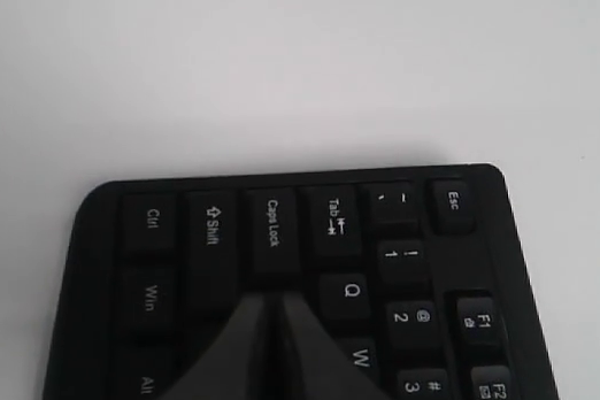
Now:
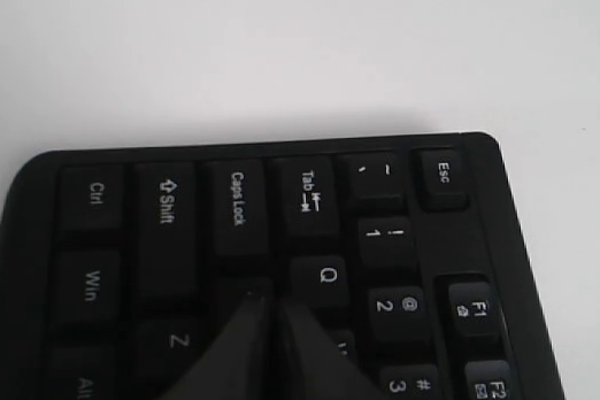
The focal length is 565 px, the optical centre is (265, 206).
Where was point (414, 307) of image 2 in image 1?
[427, 319]
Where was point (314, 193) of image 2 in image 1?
[339, 218]
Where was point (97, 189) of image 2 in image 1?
[153, 214]
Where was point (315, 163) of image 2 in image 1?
[340, 192]
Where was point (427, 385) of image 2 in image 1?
[437, 386]
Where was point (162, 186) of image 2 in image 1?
[208, 212]
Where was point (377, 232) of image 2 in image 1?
[395, 253]
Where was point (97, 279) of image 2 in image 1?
[155, 293]
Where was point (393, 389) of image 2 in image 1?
[408, 389]
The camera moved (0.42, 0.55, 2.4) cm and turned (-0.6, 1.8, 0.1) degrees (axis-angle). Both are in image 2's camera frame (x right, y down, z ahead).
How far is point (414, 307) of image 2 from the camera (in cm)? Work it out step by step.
In image 1: (427, 319)
Lens distortion: small
Corrected for the turn = (427, 319) rotated by (0.6, -1.8, -0.1) degrees = (408, 312)
Parallax in x = 408 - 414 = -6 px, too small to triangulate
Estimated depth ≈ 14.1 cm
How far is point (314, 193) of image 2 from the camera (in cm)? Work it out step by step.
In image 1: (339, 218)
Lens distortion: small
Corrected for the turn = (339, 218) rotated by (0.6, -1.8, -0.1) degrees = (321, 212)
Parallax in y = 212 - 193 = 19 px
Pixels from centre = 212 - 206 = 6 px
Depth = (focal length · move down - pixels from centre · move ahead) / parallax = (565 · 0.55 - 6 · 2.4) / 19 = (310.75 - 14.4) / 19 = 296.35 / 19 = 15.6 cm
